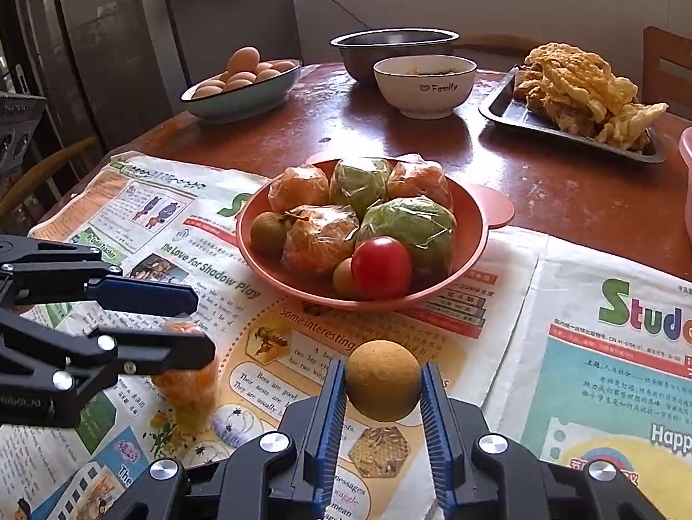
Quick one: is the small tan round fruit under 0.01 m wide? (yes/no)
Answer:
No
How far into the scene is the small tan round fruit, counting from the camera? Round it.
Answer:
0.11 m
